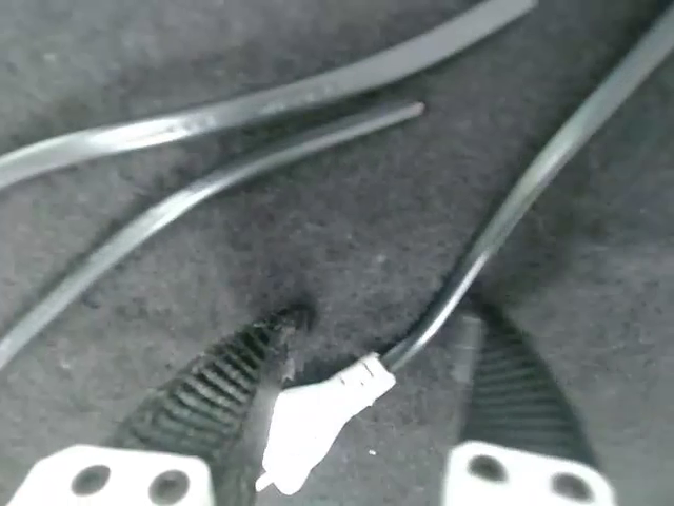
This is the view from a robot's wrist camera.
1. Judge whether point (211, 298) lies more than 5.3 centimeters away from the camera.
Yes
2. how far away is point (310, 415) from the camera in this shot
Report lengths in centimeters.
Approximately 13.4 centimeters
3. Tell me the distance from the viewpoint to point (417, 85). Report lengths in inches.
Approximately 3.5 inches
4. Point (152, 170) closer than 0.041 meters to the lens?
No
